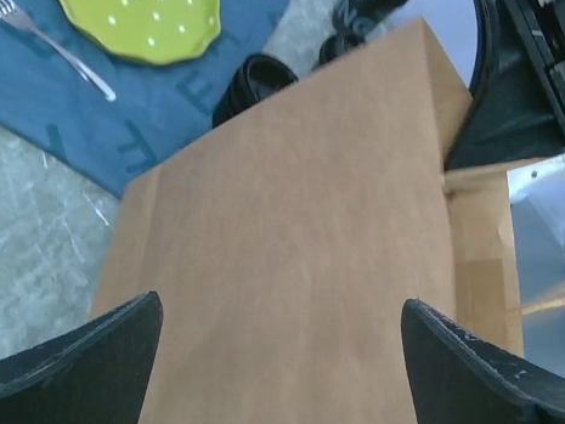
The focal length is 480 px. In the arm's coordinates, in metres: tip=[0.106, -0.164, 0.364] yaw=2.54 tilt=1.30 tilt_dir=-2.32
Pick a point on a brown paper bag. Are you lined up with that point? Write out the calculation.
Brown paper bag: pixel (346, 247)
Spot straight below the gripper: (109, 389)
Offset right in the picture ≈ 0.066 m
Offset up in the picture ≈ 0.054 m
Picture right, in the arm's axes = (cos(yaw), sin(yaw)) = (cos(2.54), sin(2.54)) = (-0.824, 0.566)
Picture up, in the arm's axes = (-sin(yaw), cos(yaw)) = (-0.566, -0.824)
Move = offset right · picture right + offset up · picture up = 0.066 · (-0.824, 0.566) + 0.054 · (-0.566, -0.824) = (-0.085, -0.007) m
New position = tip + move = (0.106, -0.164) + (-0.085, -0.007) = (0.021, -0.171) m
Distance to move = √((-0.085)² + (-0.007)²) = 0.085 m
Lined up (within 0.02 m)? 0.085 ≥ 0.02, so no
